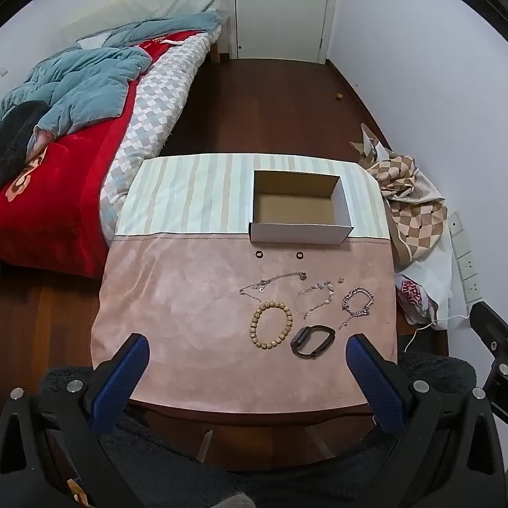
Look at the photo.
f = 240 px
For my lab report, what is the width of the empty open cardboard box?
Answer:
0.189 m
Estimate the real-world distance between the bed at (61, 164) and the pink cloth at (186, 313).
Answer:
0.555 m
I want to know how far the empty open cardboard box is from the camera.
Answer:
0.413 m
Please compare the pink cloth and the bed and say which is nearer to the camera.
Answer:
the pink cloth
